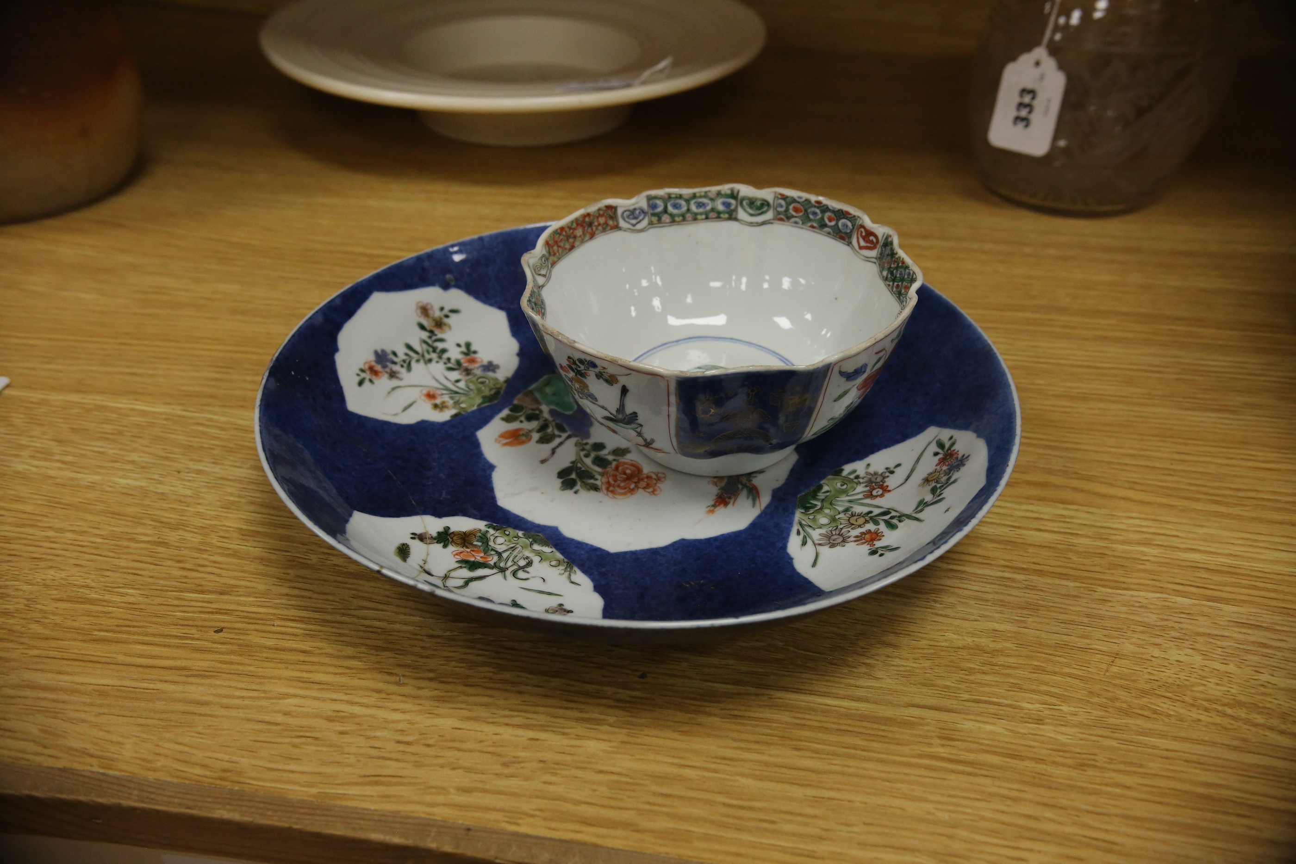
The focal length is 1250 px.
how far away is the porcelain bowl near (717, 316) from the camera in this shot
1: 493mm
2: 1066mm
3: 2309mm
1
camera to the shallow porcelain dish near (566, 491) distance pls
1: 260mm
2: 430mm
2
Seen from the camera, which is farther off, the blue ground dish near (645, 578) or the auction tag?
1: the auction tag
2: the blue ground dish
1
